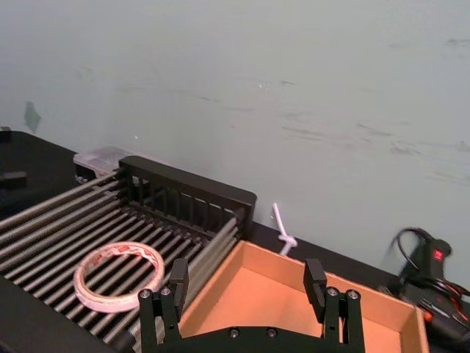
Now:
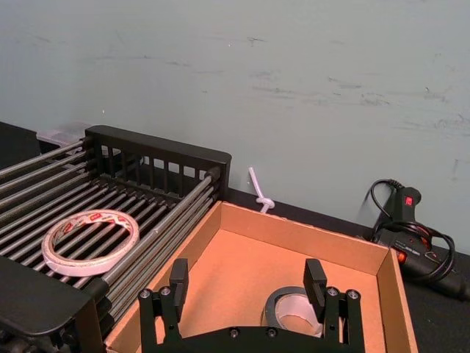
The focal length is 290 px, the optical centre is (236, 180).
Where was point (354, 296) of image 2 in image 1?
on the gripper
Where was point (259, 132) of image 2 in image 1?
[285, 170]
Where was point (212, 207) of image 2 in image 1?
[235, 246]
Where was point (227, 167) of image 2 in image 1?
[252, 208]
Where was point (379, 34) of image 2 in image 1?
[412, 86]
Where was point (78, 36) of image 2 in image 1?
[119, 68]
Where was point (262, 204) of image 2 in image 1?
[284, 242]
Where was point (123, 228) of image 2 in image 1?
[149, 262]
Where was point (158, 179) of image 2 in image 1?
[184, 209]
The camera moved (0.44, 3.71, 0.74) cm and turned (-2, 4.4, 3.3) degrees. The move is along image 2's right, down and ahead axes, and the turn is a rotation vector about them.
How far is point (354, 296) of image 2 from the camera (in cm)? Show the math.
In image 1: it moves with the camera, so can't triangulate
Depth: about 15.0 cm
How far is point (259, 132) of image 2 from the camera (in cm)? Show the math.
In image 1: (285, 170)
Lens distortion: small
Without the rotation = (285, 170) rotated by (2, -4.4, -3.3) degrees = (261, 158)
Parallax in y = 158 - 132 = 26 px
Pixels from centre = 158 - 180 = -22 px
Depth = (focal length * move down - pixels from centre * move ahead) / parallax = (290 * 3.71 - (-22) * 0.74) / 26 = (1075.9 - (-16.28)) / 26 = 1092.18 / 26 = 42.0 cm
